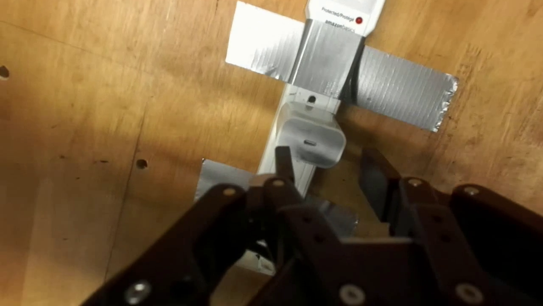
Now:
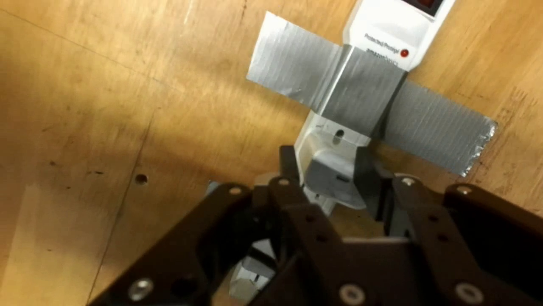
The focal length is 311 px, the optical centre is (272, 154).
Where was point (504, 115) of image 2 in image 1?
[464, 70]
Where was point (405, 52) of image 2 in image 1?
[360, 19]
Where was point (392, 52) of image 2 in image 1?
[348, 21]
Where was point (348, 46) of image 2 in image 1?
[309, 21]
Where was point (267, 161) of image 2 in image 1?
[253, 135]
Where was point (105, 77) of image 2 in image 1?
[103, 74]
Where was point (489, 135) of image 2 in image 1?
[453, 90]
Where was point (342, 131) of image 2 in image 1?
[313, 97]
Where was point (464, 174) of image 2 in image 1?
[435, 129]
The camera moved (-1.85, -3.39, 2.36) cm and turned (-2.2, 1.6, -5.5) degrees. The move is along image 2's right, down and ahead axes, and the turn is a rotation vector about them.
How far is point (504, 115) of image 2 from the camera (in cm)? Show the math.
Same point in image 1: (464, 70)
Lens distortion: small
Corrected for the turn = (464, 70) rotated by (2.2, -1.6, 5.5) degrees = (462, 77)
Parallax in x = 462 − 504 = -42 px
Pixels from centre = 462 − 272 = 190 px
Depth = (focal length × move right − pixels from centre × move ahead) / parallax = (311 × (-1.85) − 190 × 2.36) / (-42) = (-575.35 − 448.4) / (-42) = -1023.75 / (-42) = 24.4 cm
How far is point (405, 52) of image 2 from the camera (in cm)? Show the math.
Same point in image 1: (360, 19)
Lens distortion: small
Corrected for the turn = (360, 19) rotated by (2.2, -1.6, 5.5) degrees = (365, 15)
Parallax in x = 365 − 405 = -40 px
Pixels from centre = 365 − 272 = 93 px
Depth = (focal length × move right − pixels from centre × move ahead) / parallax = (311 × (-1.85) − 93 × 2.36) / (-40) = (-575.35 − 219.48) / (-40) = -794.83 / (-40) = 19.9 cm
